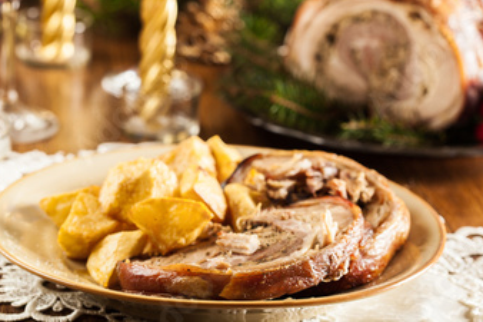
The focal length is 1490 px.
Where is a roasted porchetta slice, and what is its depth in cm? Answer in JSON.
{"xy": [286, 235], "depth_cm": 85.4}
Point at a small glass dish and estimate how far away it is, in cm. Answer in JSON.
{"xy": [36, 46], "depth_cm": 138.9}
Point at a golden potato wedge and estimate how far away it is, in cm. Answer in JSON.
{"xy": [170, 221], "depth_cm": 86.9}
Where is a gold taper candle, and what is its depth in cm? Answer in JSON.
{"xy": [156, 23], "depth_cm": 121.0}
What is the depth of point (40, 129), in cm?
117.6
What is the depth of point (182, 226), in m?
0.869
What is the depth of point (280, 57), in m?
1.253
